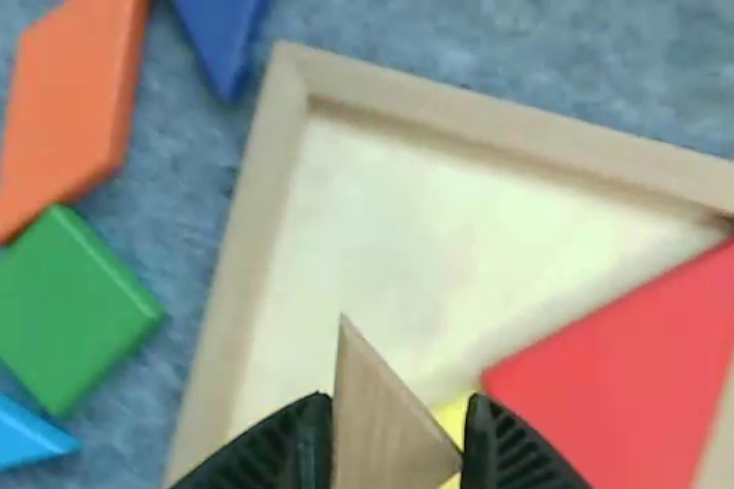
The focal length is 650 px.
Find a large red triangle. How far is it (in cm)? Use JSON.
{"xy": [638, 393], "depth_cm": 13.6}
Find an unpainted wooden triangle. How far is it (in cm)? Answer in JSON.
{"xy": [372, 450], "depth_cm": 11.4}
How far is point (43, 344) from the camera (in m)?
0.147
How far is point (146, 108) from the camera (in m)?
0.153
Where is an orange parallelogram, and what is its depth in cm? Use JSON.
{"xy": [74, 91], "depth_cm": 14.6}
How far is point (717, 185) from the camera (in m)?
0.134
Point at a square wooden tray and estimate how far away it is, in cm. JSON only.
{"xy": [247, 218], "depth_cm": 14.4}
